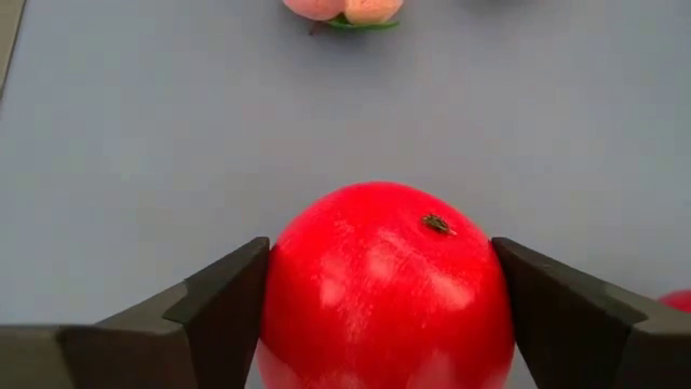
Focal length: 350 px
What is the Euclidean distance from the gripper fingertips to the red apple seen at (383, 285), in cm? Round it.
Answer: 3 centimeters
